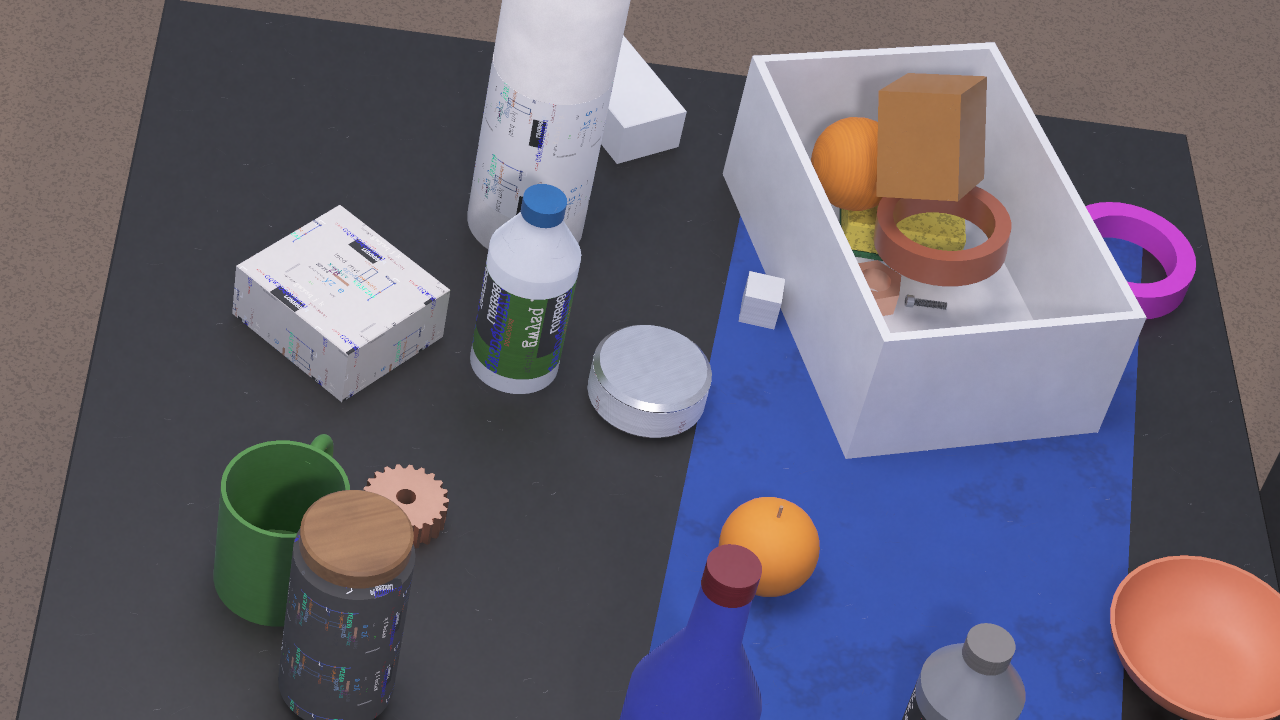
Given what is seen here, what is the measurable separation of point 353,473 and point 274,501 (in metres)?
0.085

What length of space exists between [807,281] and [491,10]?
1367 millimetres

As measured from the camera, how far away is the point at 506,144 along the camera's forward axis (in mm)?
1936

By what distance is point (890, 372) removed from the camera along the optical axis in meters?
1.863

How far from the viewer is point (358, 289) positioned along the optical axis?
74.37 inches

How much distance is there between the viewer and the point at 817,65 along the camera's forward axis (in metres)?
2.044

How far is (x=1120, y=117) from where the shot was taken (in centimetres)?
330.3

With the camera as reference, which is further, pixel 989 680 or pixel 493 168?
pixel 493 168

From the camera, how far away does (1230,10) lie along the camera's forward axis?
3.496 m

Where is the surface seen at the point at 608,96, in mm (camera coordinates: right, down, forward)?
(-22, -188, 1927)

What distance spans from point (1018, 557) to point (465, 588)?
0.392 meters

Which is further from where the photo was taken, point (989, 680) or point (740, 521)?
point (740, 521)

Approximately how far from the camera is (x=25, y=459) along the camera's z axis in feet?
8.667

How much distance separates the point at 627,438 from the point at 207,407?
0.292 meters

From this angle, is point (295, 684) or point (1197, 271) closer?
point (295, 684)

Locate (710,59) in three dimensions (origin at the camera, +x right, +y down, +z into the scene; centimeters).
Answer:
(8.5, -36.1, 324.9)

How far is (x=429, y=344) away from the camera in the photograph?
1.929 meters
